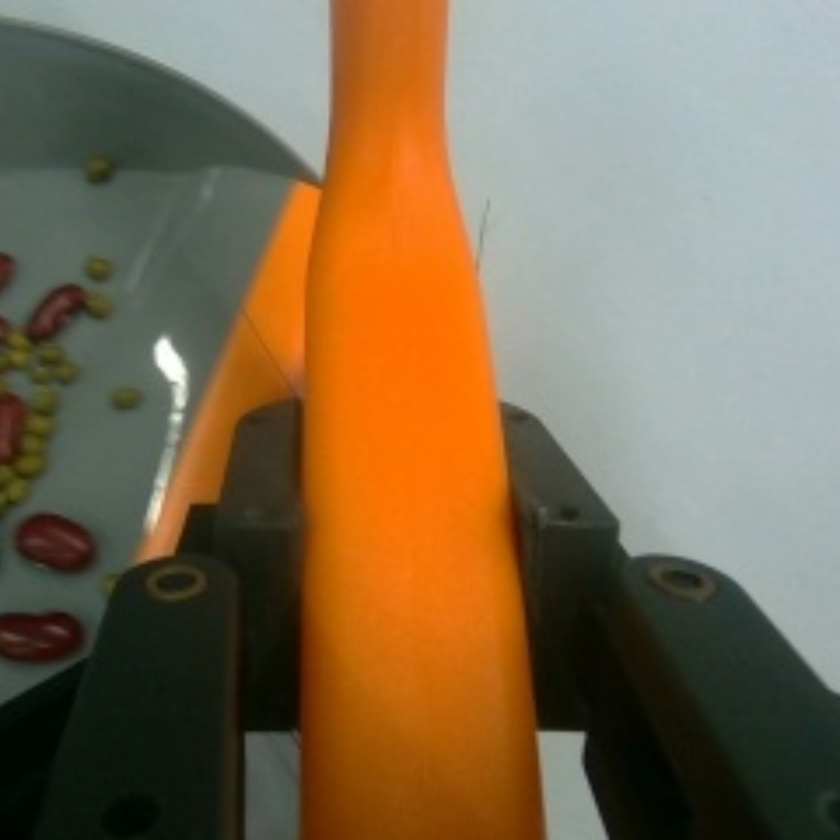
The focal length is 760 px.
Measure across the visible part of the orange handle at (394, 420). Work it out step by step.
Physical size ≈ 2.2 cm
Edge pixels: (306, 420), (498, 420)
Apparent size = 498 - 306 = 192 px
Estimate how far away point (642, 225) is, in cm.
18.5
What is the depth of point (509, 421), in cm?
10.0
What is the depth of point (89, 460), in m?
0.151
